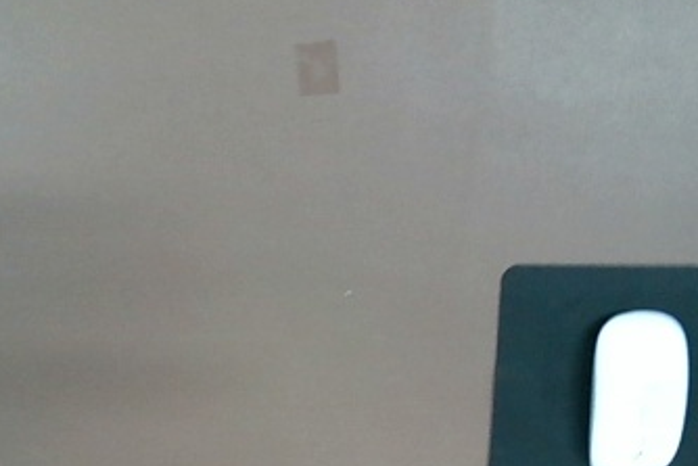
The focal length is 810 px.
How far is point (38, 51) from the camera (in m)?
0.469
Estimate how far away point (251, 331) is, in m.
0.519
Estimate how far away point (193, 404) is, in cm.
53.4
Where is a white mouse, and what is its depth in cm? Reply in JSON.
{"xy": [640, 366], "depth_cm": 50.9}
